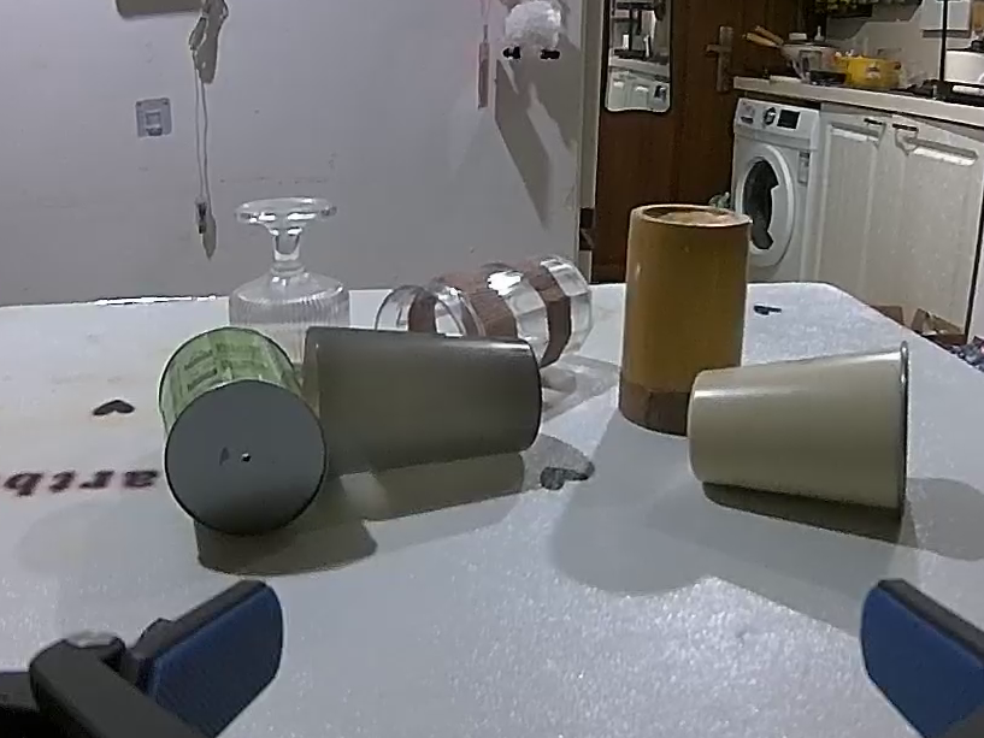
- If you sort the grey cup at (429, 405) and the green-labelled cup at (242, 429) by negative x ascending, which is at index 0, the grey cup at (429, 405) or the green-labelled cup at (242, 429)?
- the grey cup
- One person says the grey cup at (429, 405) is left of the cream cup at (802, 429) in the camera view; another says right. Which word did the mistaken person use: left or right?
- right
- To get the green-labelled cup at (242, 429) more centred, should the arm rotate the camera a bit right?
- no
- Which way should the camera pan to push the bamboo cup at (682, 314) out of the frame as quickly as possible: left or right?
- left
